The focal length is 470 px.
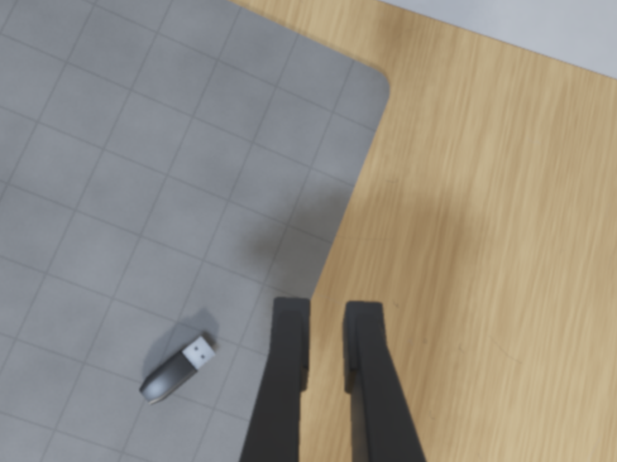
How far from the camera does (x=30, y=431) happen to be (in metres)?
0.226

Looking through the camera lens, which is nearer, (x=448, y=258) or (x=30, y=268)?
(x=30, y=268)

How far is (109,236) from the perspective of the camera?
0.778 feet

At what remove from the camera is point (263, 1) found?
0.260m

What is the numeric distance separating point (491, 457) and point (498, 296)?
0.091m

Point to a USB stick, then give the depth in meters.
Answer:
(176, 371), 0.231 meters

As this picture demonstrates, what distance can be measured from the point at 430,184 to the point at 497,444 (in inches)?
6.03

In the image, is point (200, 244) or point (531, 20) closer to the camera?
point (200, 244)

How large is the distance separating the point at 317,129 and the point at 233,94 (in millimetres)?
50

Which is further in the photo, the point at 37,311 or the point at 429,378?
the point at 429,378

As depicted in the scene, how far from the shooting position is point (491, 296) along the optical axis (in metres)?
0.273

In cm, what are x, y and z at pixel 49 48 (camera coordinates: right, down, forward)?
(-13.2, -9.4, 23.7)

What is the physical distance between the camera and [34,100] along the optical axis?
0.235m

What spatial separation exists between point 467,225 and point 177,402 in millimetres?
186

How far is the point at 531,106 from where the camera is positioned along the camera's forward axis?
285 millimetres

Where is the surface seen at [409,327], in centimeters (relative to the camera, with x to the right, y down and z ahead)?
(5.6, 5.4, 26.4)

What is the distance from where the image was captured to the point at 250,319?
0.247 meters

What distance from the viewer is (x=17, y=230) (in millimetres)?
230
